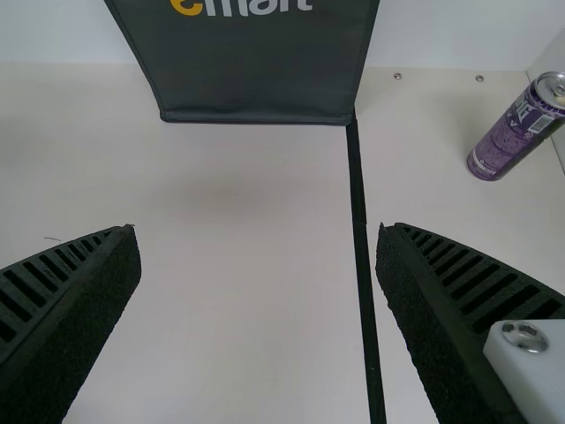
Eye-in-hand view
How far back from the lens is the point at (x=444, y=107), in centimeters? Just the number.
55.7
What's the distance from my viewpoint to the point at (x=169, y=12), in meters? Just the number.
0.367
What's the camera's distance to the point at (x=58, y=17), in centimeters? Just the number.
50.8
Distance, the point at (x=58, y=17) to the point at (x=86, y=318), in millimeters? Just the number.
602
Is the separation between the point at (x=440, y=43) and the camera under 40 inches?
Yes
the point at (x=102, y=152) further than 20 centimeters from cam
Yes
